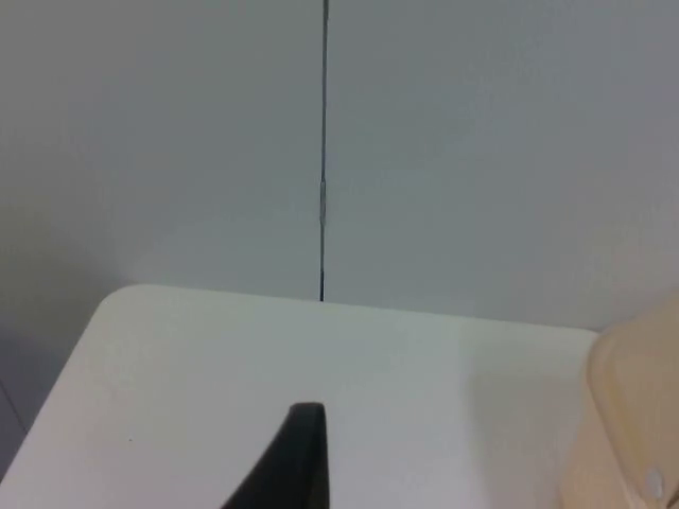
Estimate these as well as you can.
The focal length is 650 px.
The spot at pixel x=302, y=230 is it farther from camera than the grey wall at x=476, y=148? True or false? True.
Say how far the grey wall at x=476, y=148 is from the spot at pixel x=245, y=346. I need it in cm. 27.6 centimetres.
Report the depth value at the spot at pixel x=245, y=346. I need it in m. 0.609 metres.
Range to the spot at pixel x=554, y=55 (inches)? 17.8 inches.
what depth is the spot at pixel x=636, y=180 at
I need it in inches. 20.4 inches.
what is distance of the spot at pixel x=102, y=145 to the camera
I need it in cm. 54.0 centimetres.
